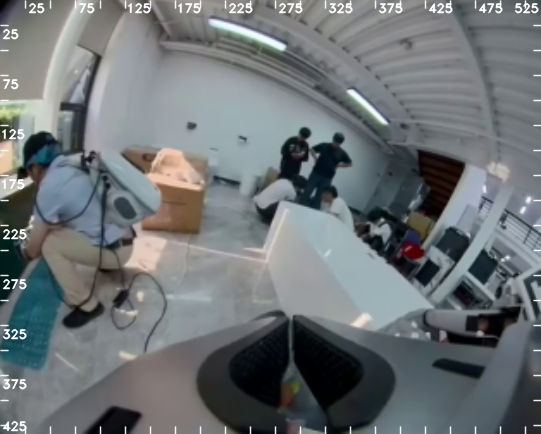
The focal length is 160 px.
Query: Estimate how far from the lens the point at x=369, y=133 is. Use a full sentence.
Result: From the viewpoint of this photo, the point at x=369, y=133 is 351 cm away.
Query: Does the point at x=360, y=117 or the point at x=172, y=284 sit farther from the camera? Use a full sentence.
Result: Of the pair the point at x=360, y=117 and the point at x=172, y=284, the one farther out is the point at x=360, y=117.
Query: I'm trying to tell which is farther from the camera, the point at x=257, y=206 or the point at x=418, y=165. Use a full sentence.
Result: Out of the point at x=257, y=206 and the point at x=418, y=165, the one further from the camera is the point at x=418, y=165.
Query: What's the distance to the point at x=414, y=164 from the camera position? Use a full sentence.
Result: In camera coordinates, the point at x=414, y=164 has a depth of 365 cm.
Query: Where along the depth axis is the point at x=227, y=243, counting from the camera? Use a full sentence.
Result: The estimated depth of the point at x=227, y=243 from the camera is 161 cm.
